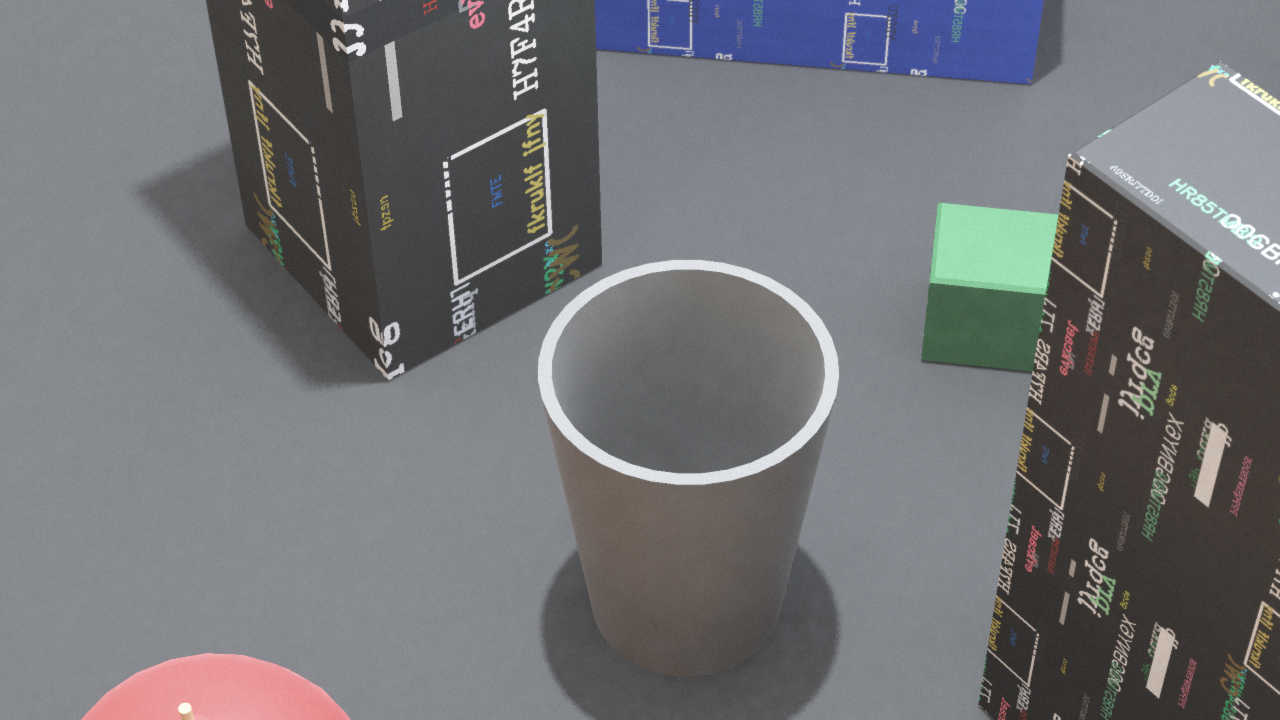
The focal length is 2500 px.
Guess how far the cup @ (687, 408) is from the lens. [cm] Roughly is fine. Number only. 59
camera to point (1064, 635) distance pls
[cm] Roughly is fine. Number only. 54
From the camera's point of view, which is nearer: point (525, 249) or point (789, 511)? point (789, 511)
How far off is point (1031, 508) from whoever took this picture, in cm? Roughly is fine. Number only. 52
how far between point (387, 179) and the cup @ (687, 408)
[cm] Roughly is fine. Number only. 9
